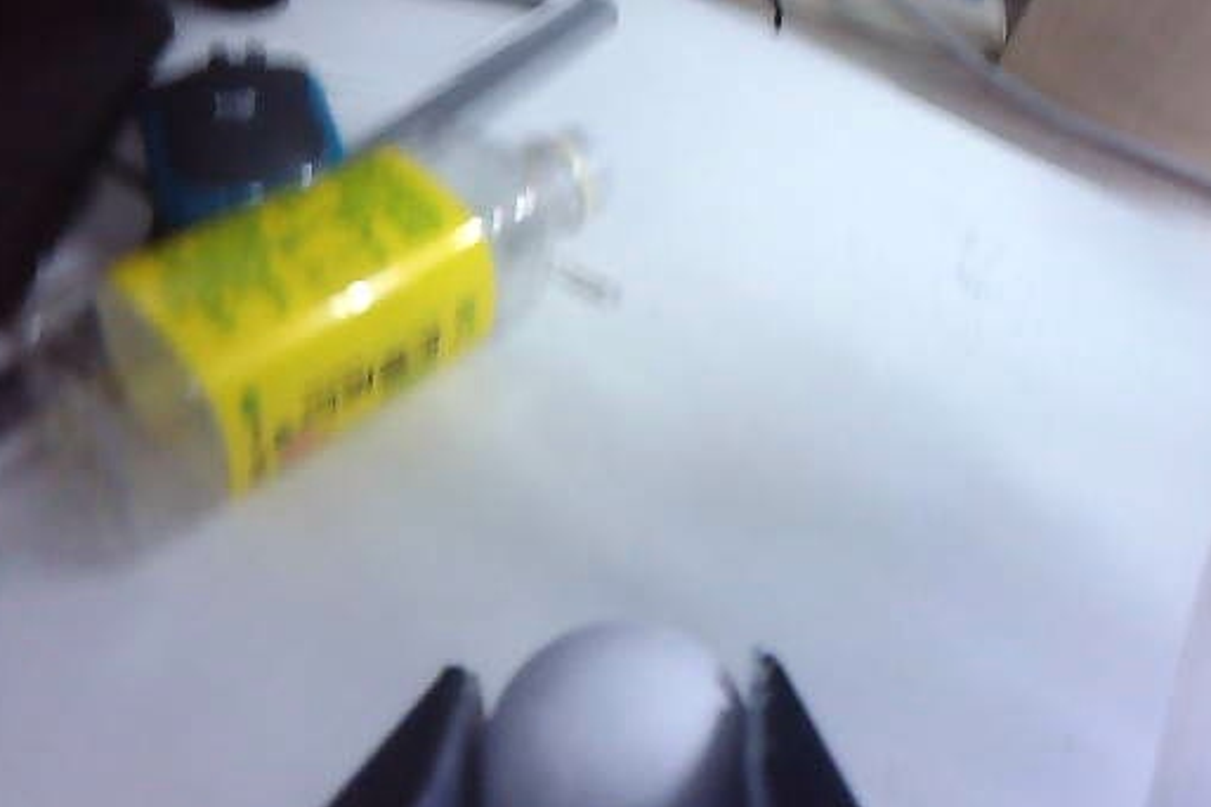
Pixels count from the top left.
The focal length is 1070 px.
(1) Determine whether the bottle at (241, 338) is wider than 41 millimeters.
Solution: Yes
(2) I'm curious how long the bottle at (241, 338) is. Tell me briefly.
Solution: I make the bottle at (241, 338) about 167 millimeters.
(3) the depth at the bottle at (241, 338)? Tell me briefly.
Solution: I'd say 253 millimeters.
